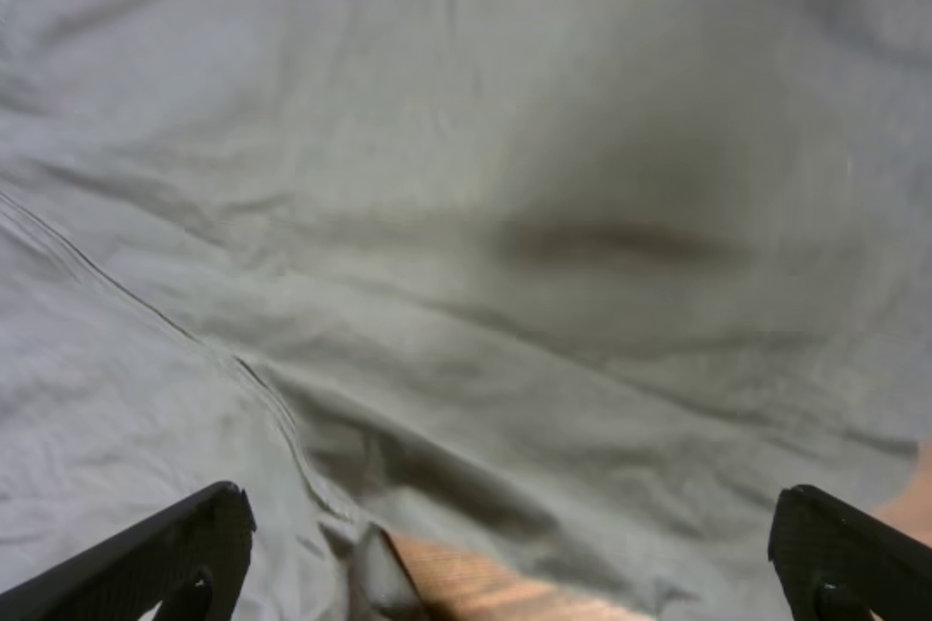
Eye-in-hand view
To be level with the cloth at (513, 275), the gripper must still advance 0.143 m.
